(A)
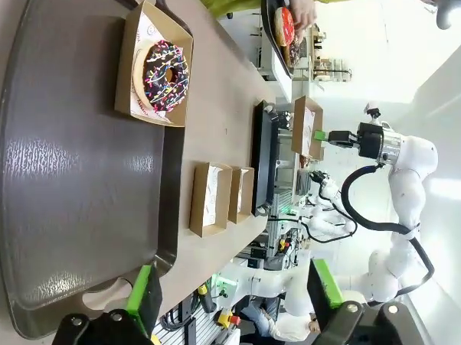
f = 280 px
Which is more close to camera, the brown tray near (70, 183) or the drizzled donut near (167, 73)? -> the brown tray
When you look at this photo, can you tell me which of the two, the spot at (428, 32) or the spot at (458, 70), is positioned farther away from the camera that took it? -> the spot at (428, 32)
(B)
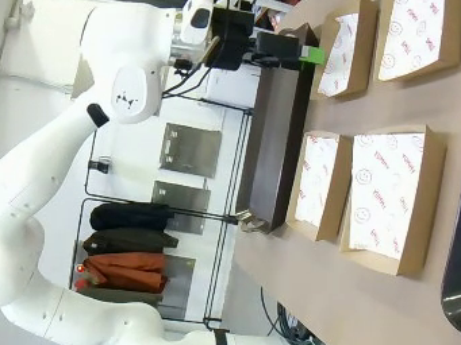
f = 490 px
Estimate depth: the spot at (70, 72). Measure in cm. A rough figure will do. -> around 439cm
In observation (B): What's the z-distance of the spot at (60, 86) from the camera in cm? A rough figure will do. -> around 436cm
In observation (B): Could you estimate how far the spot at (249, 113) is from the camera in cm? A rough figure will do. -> around 461cm
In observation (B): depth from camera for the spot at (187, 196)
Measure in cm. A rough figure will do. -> around 442cm
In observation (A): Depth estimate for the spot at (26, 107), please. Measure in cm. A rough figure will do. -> around 20cm
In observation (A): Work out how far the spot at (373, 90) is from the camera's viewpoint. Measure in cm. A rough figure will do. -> around 406cm
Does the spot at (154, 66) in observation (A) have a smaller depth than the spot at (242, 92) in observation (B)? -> yes
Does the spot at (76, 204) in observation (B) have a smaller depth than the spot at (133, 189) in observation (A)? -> no
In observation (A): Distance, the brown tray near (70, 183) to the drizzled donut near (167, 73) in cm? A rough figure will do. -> around 19cm
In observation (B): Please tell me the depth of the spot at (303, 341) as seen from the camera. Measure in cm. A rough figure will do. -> around 95cm
